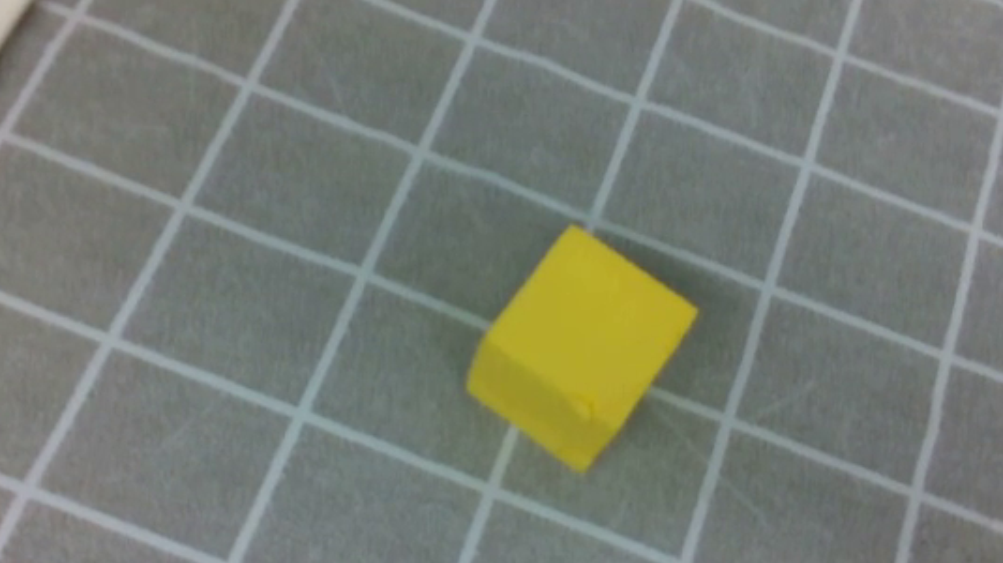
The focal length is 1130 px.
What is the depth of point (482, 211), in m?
0.282
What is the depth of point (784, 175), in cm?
29.8
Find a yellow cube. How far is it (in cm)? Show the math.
Location: (589, 333)
Edges: (519, 428), (633, 265)
Size in pixels = √((633 - 519)² + (428 - 265)²) = 199 px
True size ≈ 4.5 cm
Distance = focal length × true size / size in pixels = 1130 × 4.5 / 199 = 25.6 cm
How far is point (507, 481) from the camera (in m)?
0.260
